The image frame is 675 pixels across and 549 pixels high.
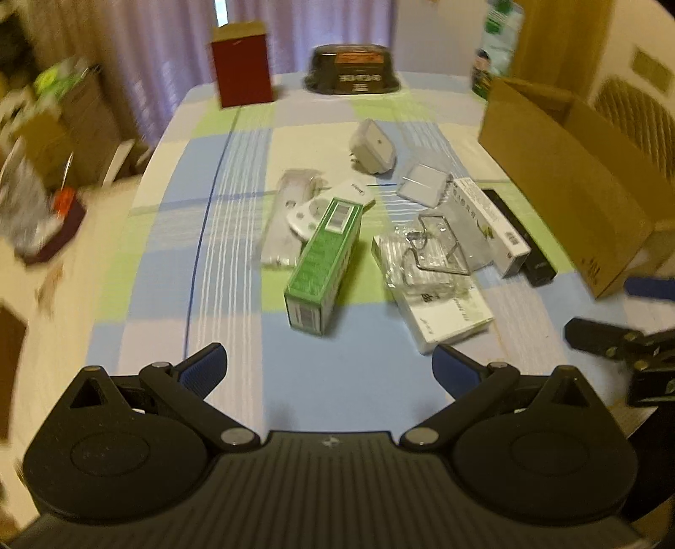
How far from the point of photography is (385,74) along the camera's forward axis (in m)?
0.551

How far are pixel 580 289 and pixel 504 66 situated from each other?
0.508 m

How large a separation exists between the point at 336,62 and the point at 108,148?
1.072 m

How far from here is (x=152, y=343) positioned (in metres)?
0.260

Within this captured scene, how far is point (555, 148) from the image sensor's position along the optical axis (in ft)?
0.977

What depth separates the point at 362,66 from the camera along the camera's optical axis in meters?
0.531

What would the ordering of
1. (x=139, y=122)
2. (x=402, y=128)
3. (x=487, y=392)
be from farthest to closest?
(x=139, y=122), (x=402, y=128), (x=487, y=392)

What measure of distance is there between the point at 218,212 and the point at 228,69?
31.5cm

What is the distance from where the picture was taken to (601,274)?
0.264 m

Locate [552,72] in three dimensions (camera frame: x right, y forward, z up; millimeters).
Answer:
(696, 655, 621)

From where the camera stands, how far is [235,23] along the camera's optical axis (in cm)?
43.6

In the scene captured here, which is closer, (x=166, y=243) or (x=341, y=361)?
(x=341, y=361)

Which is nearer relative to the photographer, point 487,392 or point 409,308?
point 487,392

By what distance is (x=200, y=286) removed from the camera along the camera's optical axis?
300mm

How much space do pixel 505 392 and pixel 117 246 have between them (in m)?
0.416

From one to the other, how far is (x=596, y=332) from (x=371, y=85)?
604 mm

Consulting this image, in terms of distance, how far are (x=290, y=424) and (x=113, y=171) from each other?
49.35 inches

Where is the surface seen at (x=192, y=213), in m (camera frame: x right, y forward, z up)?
(-0.173, 0.364, 0.071)

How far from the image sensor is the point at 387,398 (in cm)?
23.5

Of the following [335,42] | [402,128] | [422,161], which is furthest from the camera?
[335,42]

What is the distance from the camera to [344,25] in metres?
1.182

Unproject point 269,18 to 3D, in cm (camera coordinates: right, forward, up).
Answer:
(-29.0, 112.2, 118.9)

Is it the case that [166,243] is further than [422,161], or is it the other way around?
[422,161]
